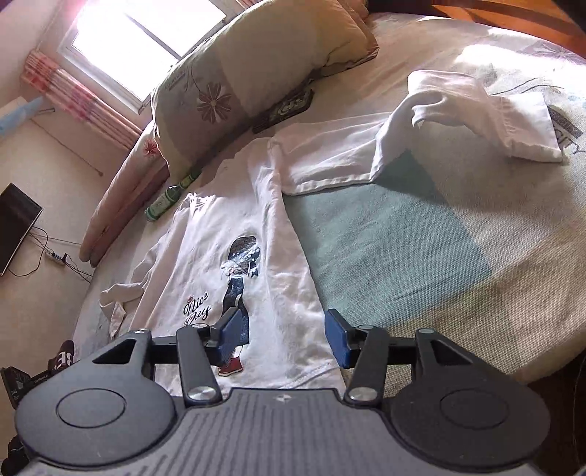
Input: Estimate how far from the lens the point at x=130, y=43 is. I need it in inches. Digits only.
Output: 71.5
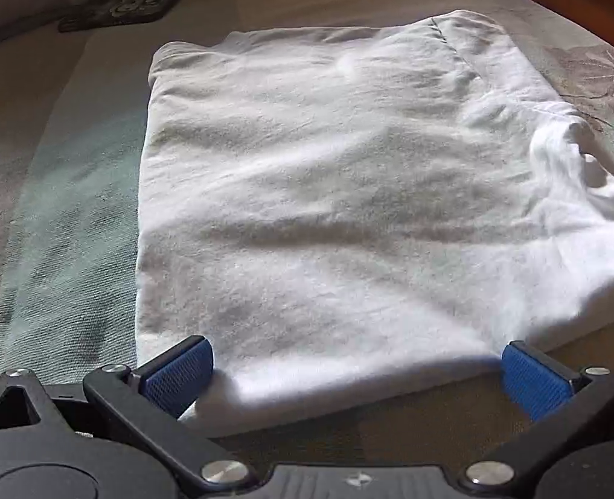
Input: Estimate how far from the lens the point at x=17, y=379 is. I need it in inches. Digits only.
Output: 3.2
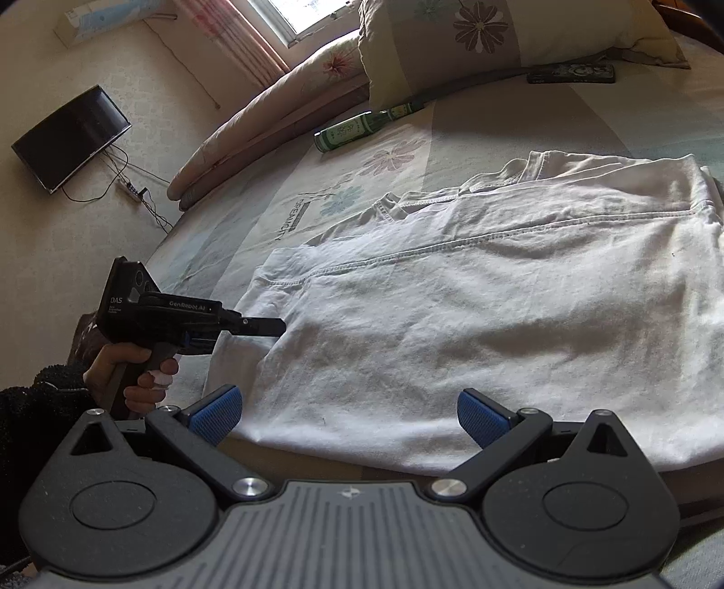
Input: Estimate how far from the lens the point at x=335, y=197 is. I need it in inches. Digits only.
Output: 19.7
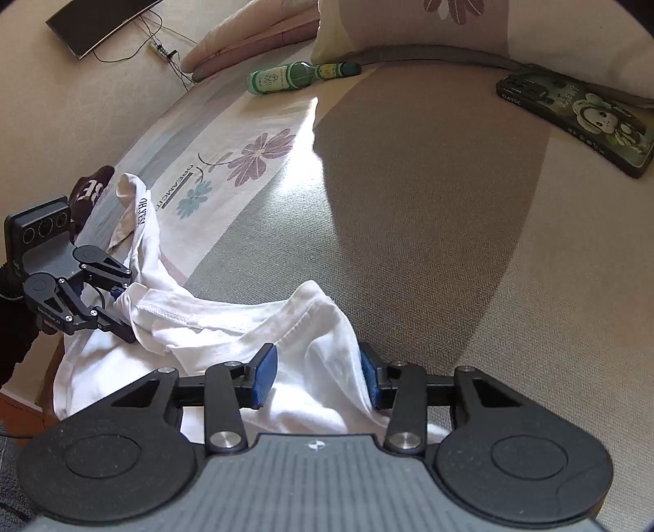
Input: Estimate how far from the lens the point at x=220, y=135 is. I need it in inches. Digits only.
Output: 18.7
